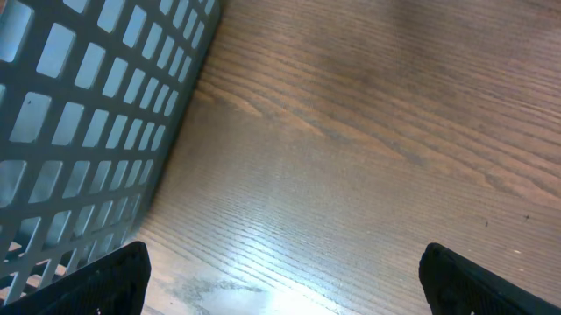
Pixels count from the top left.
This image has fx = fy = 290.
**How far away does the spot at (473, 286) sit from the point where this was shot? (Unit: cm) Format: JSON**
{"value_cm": 7.0}

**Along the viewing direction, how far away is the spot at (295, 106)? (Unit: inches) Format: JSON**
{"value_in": 12.6}

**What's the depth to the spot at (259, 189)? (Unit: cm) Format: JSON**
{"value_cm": 32.1}

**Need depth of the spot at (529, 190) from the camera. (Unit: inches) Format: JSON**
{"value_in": 11.1}

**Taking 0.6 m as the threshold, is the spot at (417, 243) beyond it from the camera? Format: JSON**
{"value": false}

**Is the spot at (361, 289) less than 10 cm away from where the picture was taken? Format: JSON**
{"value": false}

